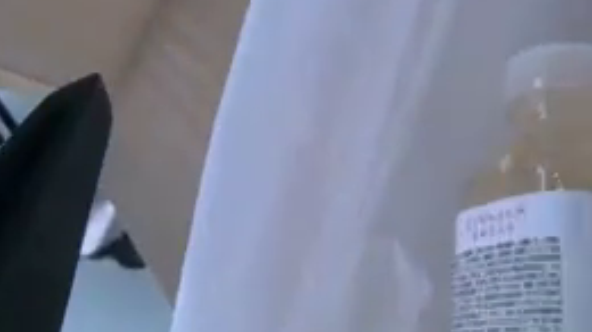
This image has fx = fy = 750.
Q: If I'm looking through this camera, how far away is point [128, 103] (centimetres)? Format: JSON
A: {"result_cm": 59.8}
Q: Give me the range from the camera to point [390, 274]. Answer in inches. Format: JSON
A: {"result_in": 12.5}
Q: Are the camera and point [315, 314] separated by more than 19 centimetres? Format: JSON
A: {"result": true}
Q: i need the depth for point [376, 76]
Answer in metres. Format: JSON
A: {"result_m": 0.279}
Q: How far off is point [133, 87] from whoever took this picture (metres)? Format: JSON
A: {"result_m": 0.604}
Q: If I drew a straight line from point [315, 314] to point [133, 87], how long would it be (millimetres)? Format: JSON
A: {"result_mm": 350}
